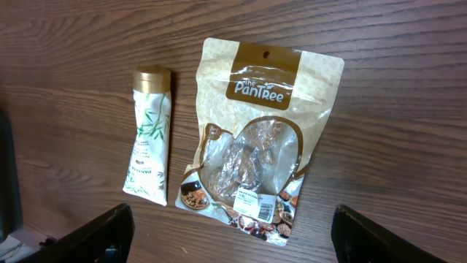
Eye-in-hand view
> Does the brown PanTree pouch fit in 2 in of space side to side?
No
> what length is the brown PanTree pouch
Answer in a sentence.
The span of the brown PanTree pouch along its longest direction is 8.9 in.
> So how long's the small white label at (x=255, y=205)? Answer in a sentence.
Tip to tip, the small white label at (x=255, y=205) measures about 1.9 in.
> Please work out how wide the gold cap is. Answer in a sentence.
The real-world width of the gold cap is close to 1.8 in.
